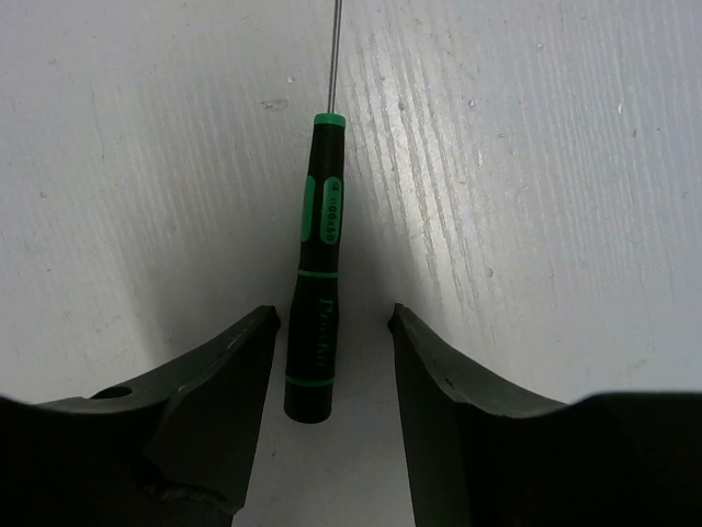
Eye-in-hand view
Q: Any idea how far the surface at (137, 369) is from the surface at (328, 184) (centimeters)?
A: about 9.6 centimeters
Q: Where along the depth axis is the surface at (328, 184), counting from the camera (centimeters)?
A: about 13.4 centimeters
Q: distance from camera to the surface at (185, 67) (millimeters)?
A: about 137 millimeters
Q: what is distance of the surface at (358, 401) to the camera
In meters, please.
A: about 0.156 meters
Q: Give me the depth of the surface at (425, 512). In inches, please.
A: about 3.7 inches
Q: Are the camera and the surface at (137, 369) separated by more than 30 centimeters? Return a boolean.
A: false
